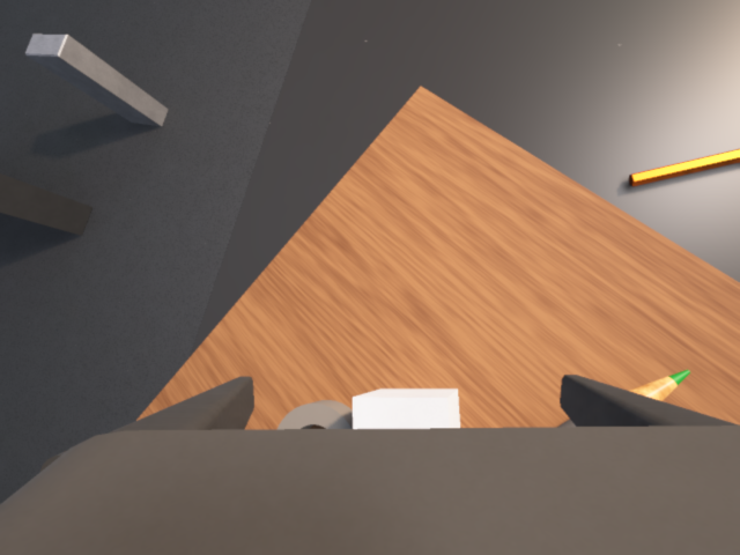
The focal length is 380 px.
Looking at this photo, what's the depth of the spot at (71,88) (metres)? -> Around 1.914 m.
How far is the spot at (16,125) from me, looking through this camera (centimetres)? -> Roughly 200.5 cm.
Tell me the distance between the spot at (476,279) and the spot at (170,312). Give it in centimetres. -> About 146.7 cm.
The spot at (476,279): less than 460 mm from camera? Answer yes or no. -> Yes.
